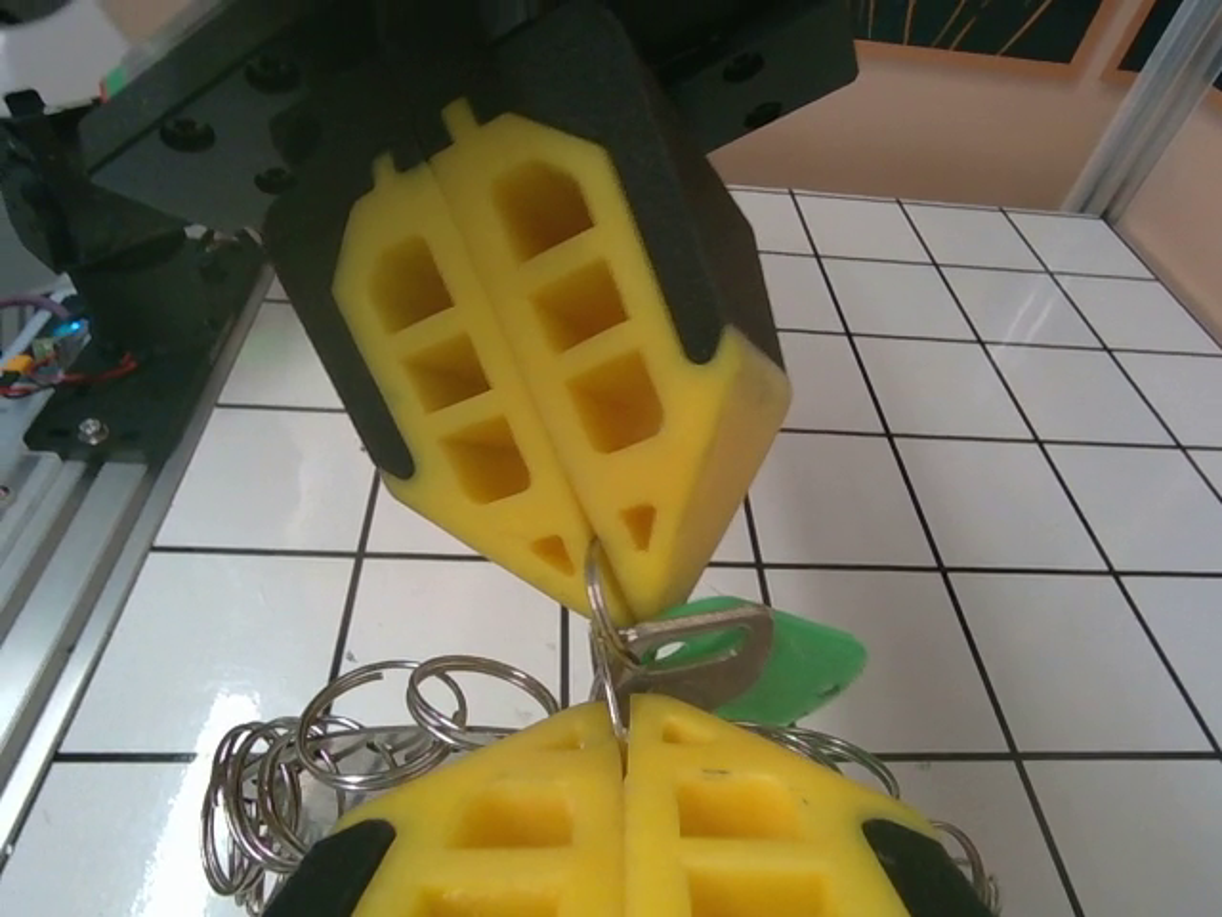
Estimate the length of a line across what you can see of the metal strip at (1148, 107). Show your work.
True size ~ 5.4 cm
Edge pixels: (1126, 95), (1181, 127)
Size in pixels = sqrt((1181 - 1126)**2 + (127 - 95)**2) = 64 px
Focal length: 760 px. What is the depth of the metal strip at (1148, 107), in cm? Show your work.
Depth = focal length * true size / size in pixels = 760 * 5.4 / 64 = 64.1 cm
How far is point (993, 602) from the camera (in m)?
0.39
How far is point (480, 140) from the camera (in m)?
0.09
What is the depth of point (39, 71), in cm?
31.9
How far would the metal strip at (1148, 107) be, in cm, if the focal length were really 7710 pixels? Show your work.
Depth = focal length * true size / size in pixels = 7710 * 5.4 / 64 = 650.5 cm
